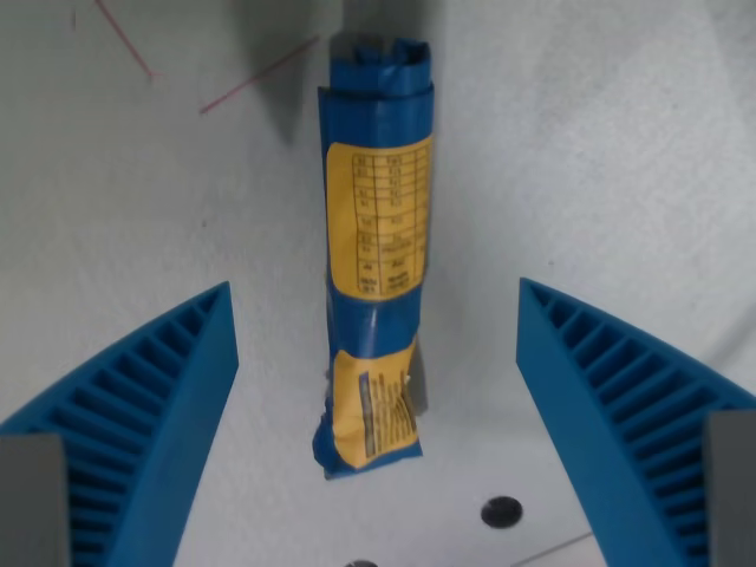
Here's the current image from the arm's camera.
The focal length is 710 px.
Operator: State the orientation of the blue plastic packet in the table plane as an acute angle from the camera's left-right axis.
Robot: 90 degrees.
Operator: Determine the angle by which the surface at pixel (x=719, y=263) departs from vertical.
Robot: 90 degrees.
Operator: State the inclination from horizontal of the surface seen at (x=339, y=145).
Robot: 47 degrees.
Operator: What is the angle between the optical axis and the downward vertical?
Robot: 26 degrees.
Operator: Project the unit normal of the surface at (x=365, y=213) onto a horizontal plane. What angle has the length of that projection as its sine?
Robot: 24 degrees.
